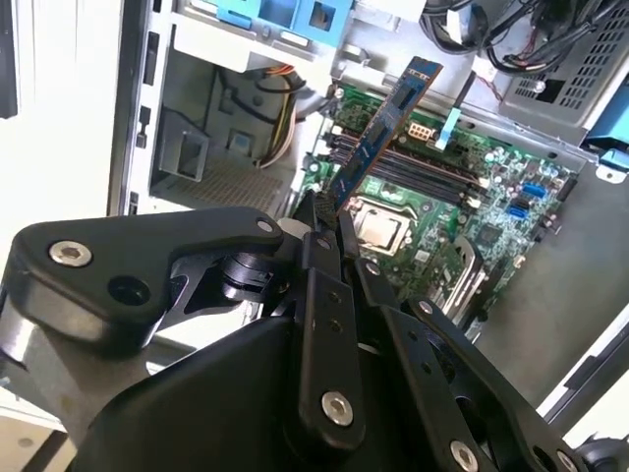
(1) Could you tell me how far apart the surface at (x=507, y=123) and the surface at (x=364, y=101) really are (millimeters)? A rough figure will do. Digits only.
Solution: 136
(2) Could you tell me how far apart the surface at (x=413, y=155) and the surface at (x=43, y=43) really are (millimeters)? A rough figure will do. Digits only.
Solution: 366
(3) Could you tell me how far apart the surface at (x=250, y=184) and the surface at (x=331, y=365) really are (millimeters)? A rough figure will do. Digits only.
Solution: 269
(4) For this image, determine the depth of the surface at (x=331, y=365). Report lengths in millimeters. A rough figure will do. Digits only.
Solution: 72
(5) what is distance of the surface at (x=43, y=43) to the camera
Report lengths in millimeters. A rough figure will do. Digits only.
Solution: 368
(6) How far from the camera would you say the surface at (x=364, y=101) is (millimeters)? A rough figure will do. Digits only.
Solution: 351
(7) what depth is the surface at (x=218, y=128) at
Report lengths in millimeters. A rough figure will do. Digits only.
Solution: 381
(8) Along the viewing direction, how far away is the surface at (x=250, y=184) (millimeters)? A rough figure will do. Digits only.
Solution: 326
